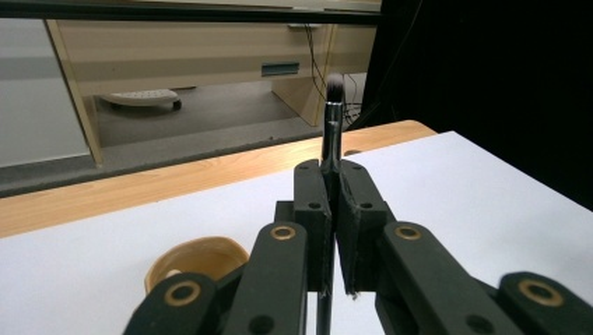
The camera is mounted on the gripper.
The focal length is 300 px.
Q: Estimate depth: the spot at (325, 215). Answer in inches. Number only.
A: 3.2
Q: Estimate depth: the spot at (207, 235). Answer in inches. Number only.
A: 13.8
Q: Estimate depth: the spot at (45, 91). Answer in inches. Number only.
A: 43.4
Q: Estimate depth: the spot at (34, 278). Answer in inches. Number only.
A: 11.2
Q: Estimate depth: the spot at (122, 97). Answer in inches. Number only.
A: 64.4
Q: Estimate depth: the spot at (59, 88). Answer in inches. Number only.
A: 44.0
